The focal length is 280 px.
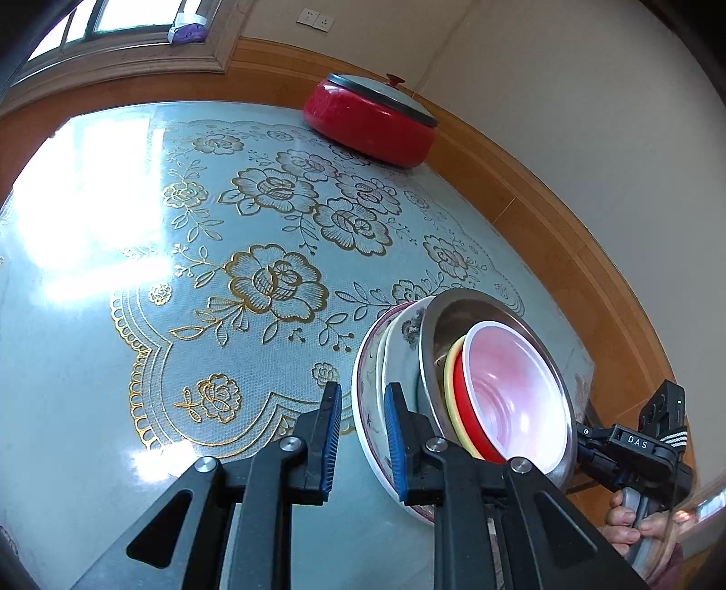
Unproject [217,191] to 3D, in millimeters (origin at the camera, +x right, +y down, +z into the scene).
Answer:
(-166, -144, 273)

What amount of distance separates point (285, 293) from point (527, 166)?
54.41 inches

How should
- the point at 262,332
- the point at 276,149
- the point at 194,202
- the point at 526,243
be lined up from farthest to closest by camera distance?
the point at 526,243, the point at 276,149, the point at 194,202, the point at 262,332

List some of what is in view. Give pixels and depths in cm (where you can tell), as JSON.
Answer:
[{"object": "floral tablecloth", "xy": [227, 272], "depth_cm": 21.8}, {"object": "floral ceramic bowl", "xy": [402, 331]}, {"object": "steel bowl", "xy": [481, 309], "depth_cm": 21.6}, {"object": "white plate", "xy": [363, 409], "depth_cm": 15.6}, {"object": "red lidded pot", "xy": [368, 123], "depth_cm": 47.1}]

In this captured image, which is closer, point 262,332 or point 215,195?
point 262,332

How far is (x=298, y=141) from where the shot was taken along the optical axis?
45.9 cm

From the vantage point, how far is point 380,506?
0.523ft

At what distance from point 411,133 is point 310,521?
66.1cm

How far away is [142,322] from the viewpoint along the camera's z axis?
6.22 inches

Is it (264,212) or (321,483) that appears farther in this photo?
(264,212)

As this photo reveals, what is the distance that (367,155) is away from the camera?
1.835 feet

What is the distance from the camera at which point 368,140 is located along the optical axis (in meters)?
0.498

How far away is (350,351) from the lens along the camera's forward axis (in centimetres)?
22.9

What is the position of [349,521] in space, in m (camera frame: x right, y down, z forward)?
(-0.006, 0.134, 0.145)

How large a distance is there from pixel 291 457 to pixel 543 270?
4.641ft

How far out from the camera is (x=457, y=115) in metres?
1.199

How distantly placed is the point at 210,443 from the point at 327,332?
4.99 inches

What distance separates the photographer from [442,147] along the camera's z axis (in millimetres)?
1343
